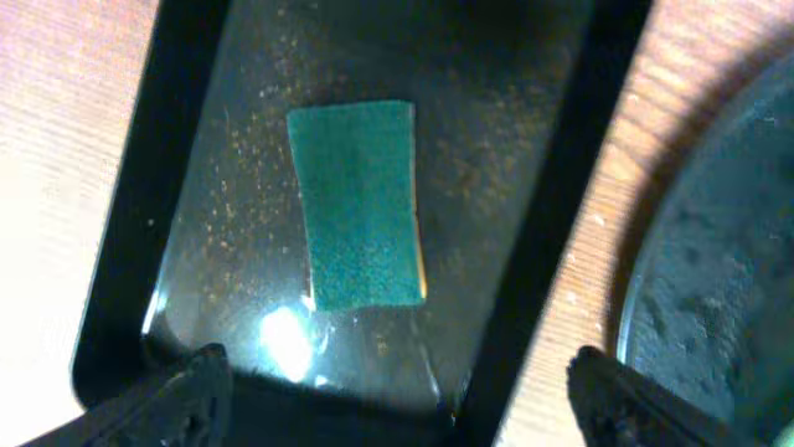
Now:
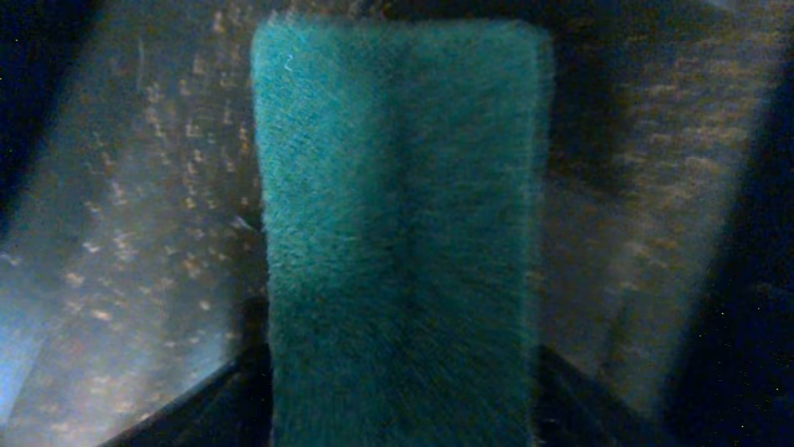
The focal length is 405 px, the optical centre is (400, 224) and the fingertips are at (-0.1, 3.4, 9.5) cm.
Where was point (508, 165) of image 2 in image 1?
[401, 161]
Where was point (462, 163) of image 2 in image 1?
[380, 162]
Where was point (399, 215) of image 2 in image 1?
[355, 187]
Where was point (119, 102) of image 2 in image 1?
[219, 139]
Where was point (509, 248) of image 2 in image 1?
[404, 199]
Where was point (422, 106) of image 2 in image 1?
[362, 140]
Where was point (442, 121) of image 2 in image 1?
[371, 145]
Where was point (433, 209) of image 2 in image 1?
[370, 183]
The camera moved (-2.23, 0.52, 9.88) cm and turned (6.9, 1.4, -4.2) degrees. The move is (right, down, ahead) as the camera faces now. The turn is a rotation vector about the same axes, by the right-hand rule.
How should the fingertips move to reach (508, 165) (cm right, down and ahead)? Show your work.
Same point in image 1: (401, 161)
Lens distortion: small
With the camera's turn undone = (401, 161) rotated by (-6.9, -1.4, 4.2) degrees = (394, 210)
Shift in x = 394 - 508 = -114 px
Pixels from centre = 394 - 400 = -6 px
Depth = (focal length · move right - pixels from centre · move ahead) / shift = (405 · (-2.23) - (-6) · 9.88) / (-114) = (-903.15 - (-59.28)) / (-114) = -843.87 / (-114) = 7.4 cm
Right of the camera = (x - centre x) · depth / focal length = (508 - 400) · 7.4 / 405 = 2.0 cm
Down from the camera = (y - centre y) · depth / focal length = (165 - 224) · 7.4 / 405 = -1.1 cm
Offset = (right, down, depth) - fingertips = (2.0, -1.1, 7.4) - (-0.1, 3.4, 9.5) = (2.1, -4.5, -2.1) cm
Between the fingers? no
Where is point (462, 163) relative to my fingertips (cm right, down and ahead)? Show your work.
Same point in image 1: (380, 162)
Lens distortion: small
With the camera's turn undone = (380, 162) rotated by (-6.9, -1.4, 4.2) degrees = (373, 210)
Shift in x = 373 - 462 = -89 px
Pixels from centre = 373 - 400 = -27 px
Depth = (focal length · move right - pixels from centre · move ahead) / shift = (405 · (-2.23) - (-27) · 9.88) / (-89) = (-903.15 - (-266.76)) / (-89) = -636.39 / (-89) = 7.2 cm
Right of the camera = (x - centre x) · depth / focal length = (462 - 400) · 7.2 / 405 = 1.1 cm
Down from the camera = (y - centre y) · depth / focal length = (163 - 224) · 7.2 / 405 = -1.1 cm
Offset = (right, down, depth) - fingertips = (1.1, -1.1, 7.2) - (-0.1, 3.4, 9.5) = (1.2, -4.5, -2.3) cm
Between the fingers? no
